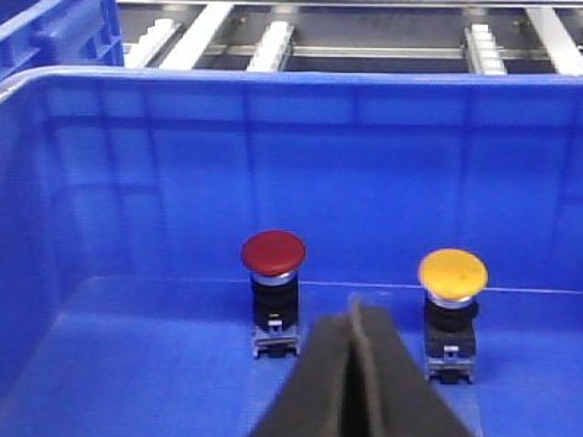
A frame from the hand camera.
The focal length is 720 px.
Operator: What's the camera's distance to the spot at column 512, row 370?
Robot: 44.8 cm
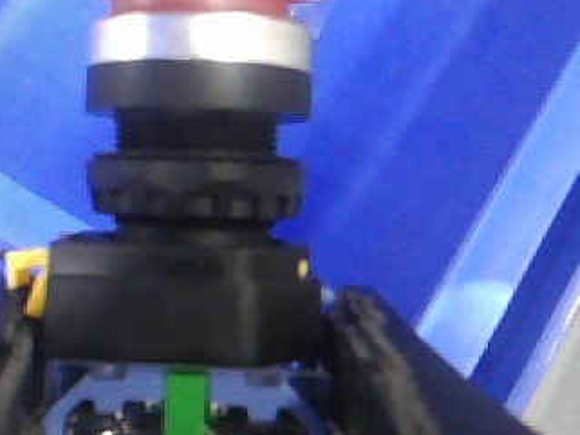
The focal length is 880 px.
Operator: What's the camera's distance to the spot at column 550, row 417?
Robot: 120.1 cm
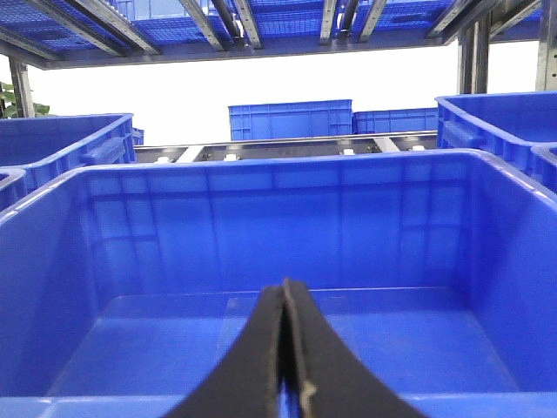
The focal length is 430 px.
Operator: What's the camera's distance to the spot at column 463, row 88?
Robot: 184.1 cm
